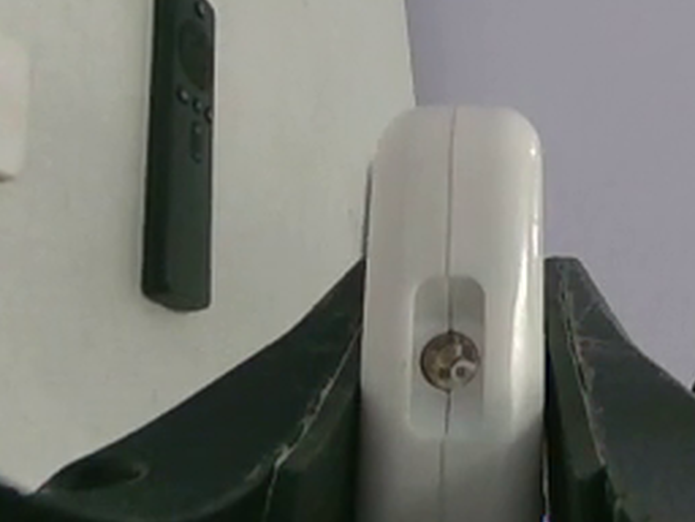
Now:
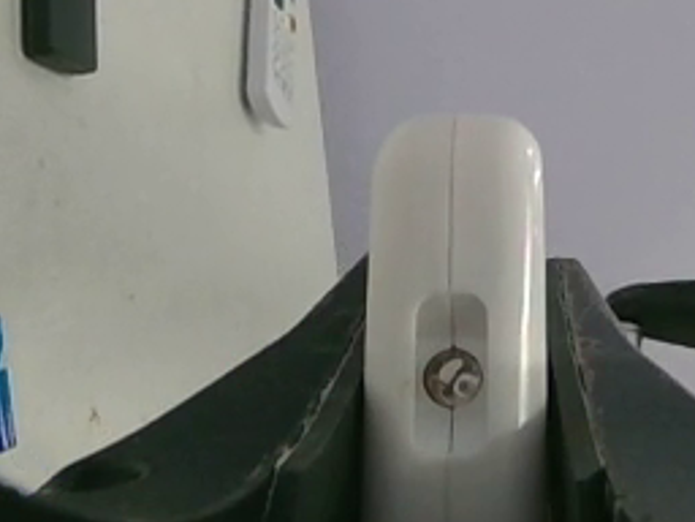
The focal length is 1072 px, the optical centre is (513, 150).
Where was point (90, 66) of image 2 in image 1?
[204, 302]
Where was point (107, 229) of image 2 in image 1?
hidden
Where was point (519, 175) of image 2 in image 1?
moved
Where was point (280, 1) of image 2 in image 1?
hidden
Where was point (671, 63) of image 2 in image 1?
out of view
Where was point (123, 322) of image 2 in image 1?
out of view
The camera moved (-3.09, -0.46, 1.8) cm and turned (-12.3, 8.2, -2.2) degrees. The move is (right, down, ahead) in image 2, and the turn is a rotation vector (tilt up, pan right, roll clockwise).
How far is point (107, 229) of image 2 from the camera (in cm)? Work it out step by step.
In image 1: hidden, so can't triangulate
Depth by eye ≈ 44.6 cm
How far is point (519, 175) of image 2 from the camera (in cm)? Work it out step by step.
In image 1: it moved, so can't triangulate
Depth by eye ≈ 10.3 cm
